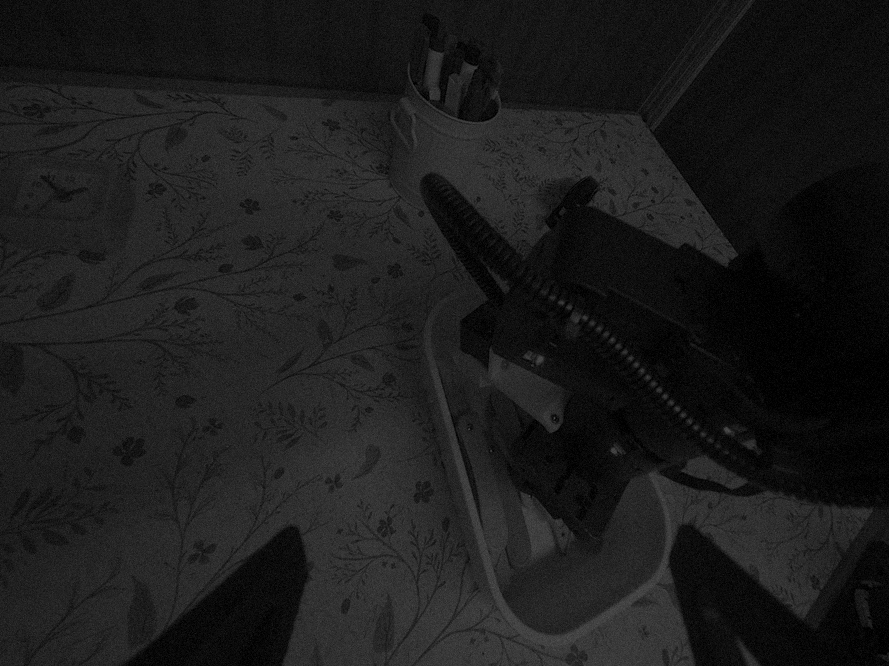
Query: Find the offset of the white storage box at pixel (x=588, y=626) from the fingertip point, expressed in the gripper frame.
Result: 6.6 cm to the right, 17.9 cm down and 7.2 cm forward to reach the white storage box at pixel (x=588, y=626).
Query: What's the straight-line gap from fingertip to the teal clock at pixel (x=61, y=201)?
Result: About 38.0 cm.
